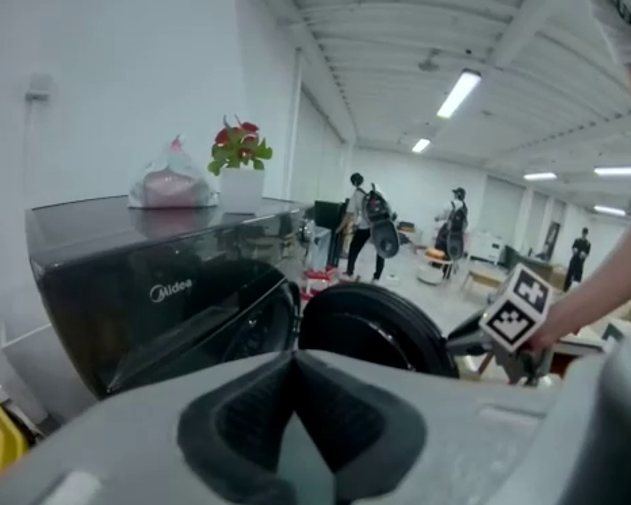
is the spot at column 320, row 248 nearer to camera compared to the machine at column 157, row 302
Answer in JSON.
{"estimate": false}
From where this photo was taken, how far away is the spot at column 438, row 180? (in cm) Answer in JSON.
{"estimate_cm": 470.4}
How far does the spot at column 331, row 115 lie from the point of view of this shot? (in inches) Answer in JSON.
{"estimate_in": 126.4}
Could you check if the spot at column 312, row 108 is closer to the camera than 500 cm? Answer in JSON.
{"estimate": true}
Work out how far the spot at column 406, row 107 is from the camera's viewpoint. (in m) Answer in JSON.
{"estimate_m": 2.858}
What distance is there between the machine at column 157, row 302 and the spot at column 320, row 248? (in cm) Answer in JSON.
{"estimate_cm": 162.9}
